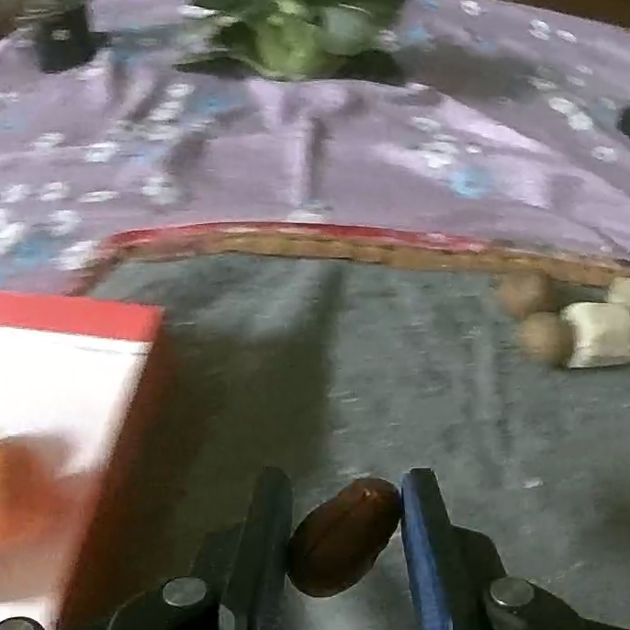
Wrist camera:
Query: Rotating the picture 90 degrees counterclockwise, which would sit farther right, the leafy potted plant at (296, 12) or the small brown fruit at (342, 538)?
Result: The small brown fruit
Query: Cutting a taut straight cable from the camera to each object, which object, the leafy potted plant or the small brown fruit at (342, 538), gets the shorter cable?
Result: The small brown fruit
Query: If this were one lens of a stereo pair, which would show the smaller disparity between left and right images: the leafy potted plant or the small brown fruit at (342, 538)?
Result: The leafy potted plant
Query: If you slide a sheet of paper up over the printed photo from its bottom edge, which of the leafy potted plant or the small brown fruit at (342, 538) gets hidden first?
Result: The small brown fruit
